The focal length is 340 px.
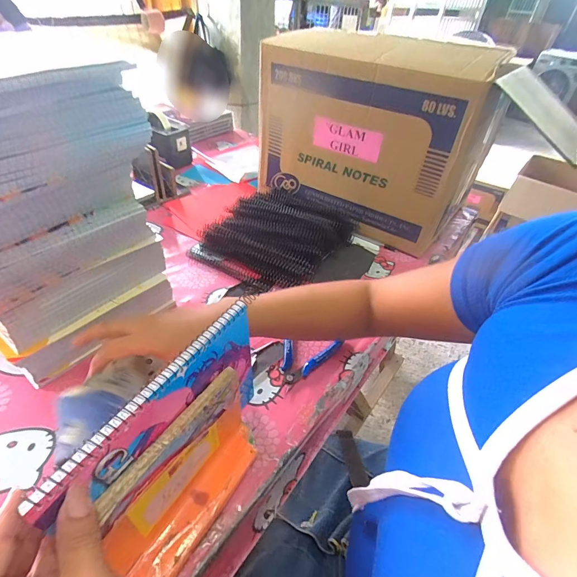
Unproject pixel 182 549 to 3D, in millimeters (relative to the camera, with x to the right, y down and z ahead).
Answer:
(-90, 221, 287)

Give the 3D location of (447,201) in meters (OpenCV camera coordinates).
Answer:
(0.281, -0.154, 0.597)

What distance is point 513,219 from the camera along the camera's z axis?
146.8 cm

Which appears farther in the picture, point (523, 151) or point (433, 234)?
point (523, 151)

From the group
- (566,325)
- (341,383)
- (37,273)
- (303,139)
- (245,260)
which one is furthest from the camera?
(303,139)

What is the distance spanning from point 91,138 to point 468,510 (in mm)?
414

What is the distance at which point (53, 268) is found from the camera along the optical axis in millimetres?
363

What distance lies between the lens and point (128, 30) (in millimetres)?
1755

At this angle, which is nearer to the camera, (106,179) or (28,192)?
(28,192)

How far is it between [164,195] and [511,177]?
95.62 inches

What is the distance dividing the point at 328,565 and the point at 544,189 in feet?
5.354

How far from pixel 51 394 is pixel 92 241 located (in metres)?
0.188

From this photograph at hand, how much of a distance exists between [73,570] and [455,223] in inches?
33.03

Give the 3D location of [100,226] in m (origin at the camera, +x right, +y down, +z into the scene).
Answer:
(-0.209, -0.069, 0.378)

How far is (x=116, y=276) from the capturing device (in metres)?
0.432

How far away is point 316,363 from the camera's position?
445 mm

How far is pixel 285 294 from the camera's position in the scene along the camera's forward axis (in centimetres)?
39.4

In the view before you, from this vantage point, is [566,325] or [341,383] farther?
[341,383]

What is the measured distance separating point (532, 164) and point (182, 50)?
185.9 cm

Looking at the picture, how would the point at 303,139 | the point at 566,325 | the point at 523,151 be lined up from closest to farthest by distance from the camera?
the point at 566,325, the point at 303,139, the point at 523,151

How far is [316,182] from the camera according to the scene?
2.302ft

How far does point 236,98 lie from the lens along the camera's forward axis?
79.84 inches

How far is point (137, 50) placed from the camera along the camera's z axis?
1.866m
